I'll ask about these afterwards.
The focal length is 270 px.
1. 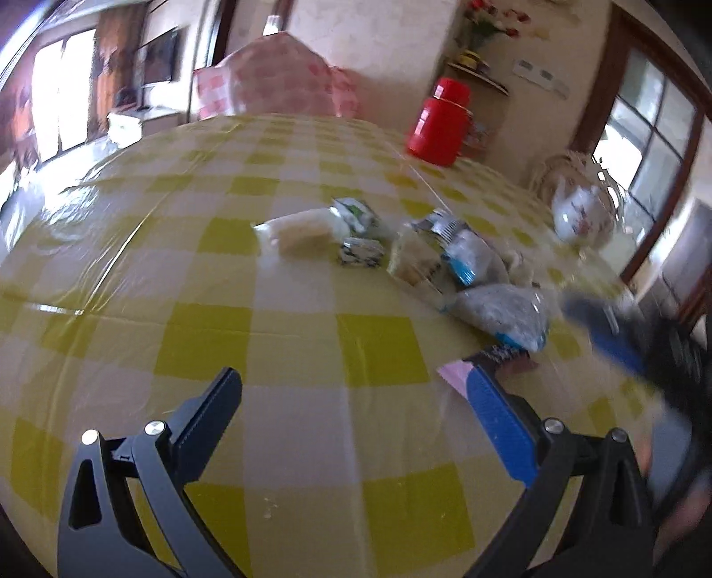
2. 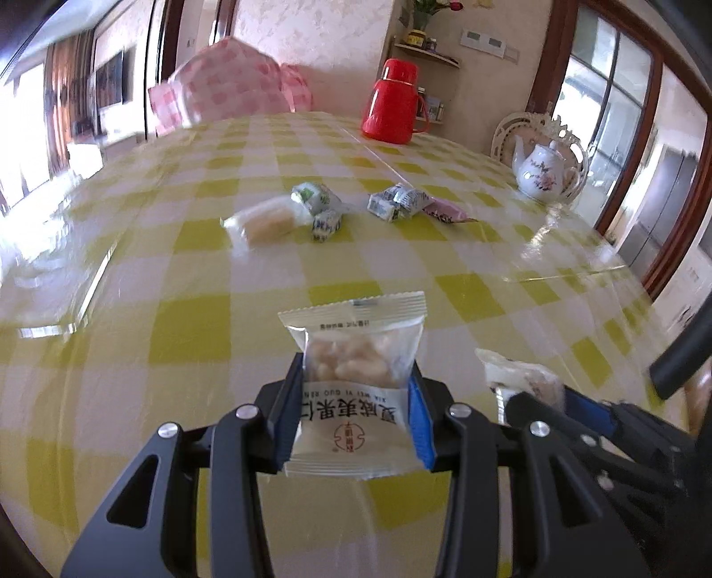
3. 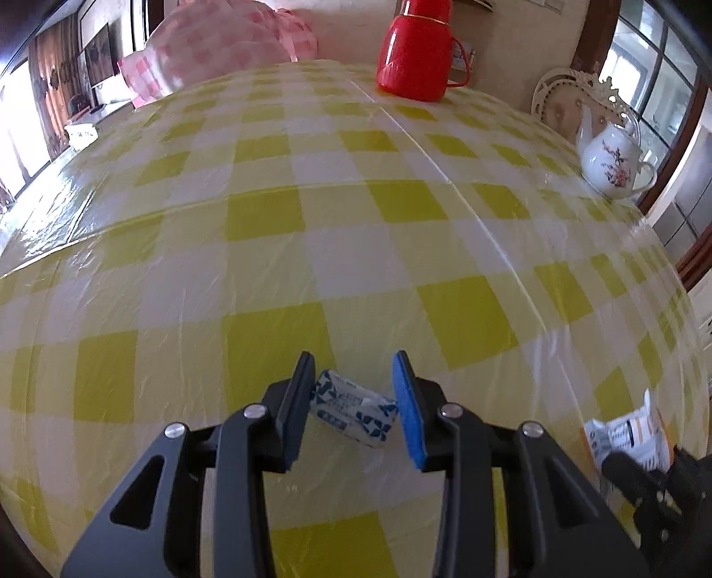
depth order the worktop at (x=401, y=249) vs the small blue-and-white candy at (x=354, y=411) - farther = worktop
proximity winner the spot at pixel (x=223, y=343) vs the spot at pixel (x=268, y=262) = spot at pixel (x=223, y=343)
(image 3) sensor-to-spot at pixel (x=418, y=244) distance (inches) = 7.3
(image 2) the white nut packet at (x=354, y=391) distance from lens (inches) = 4.0
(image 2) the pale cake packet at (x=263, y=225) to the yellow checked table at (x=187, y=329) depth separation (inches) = 3.0
